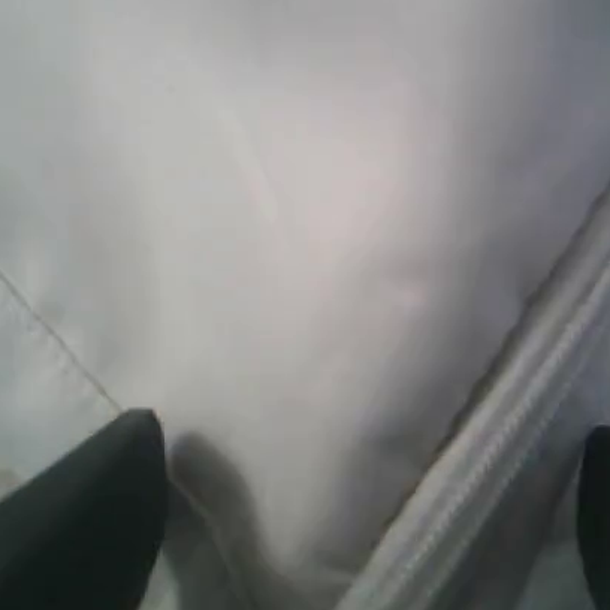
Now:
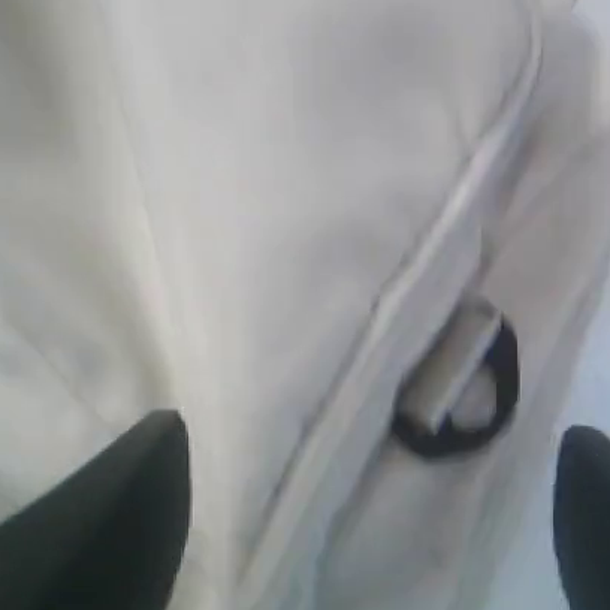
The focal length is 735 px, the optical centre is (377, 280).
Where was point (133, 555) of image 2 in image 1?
on the gripper
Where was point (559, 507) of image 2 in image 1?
on the gripper
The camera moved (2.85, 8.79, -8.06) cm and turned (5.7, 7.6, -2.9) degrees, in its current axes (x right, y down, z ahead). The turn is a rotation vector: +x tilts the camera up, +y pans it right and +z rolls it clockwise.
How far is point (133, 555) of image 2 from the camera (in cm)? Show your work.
In image 1: it moves with the camera, so can't triangulate
Estimated depth ≈ 9.4 cm
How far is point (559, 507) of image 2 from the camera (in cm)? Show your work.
In image 1: it moves with the camera, so can't triangulate
Estimated depth ≈ 11.6 cm
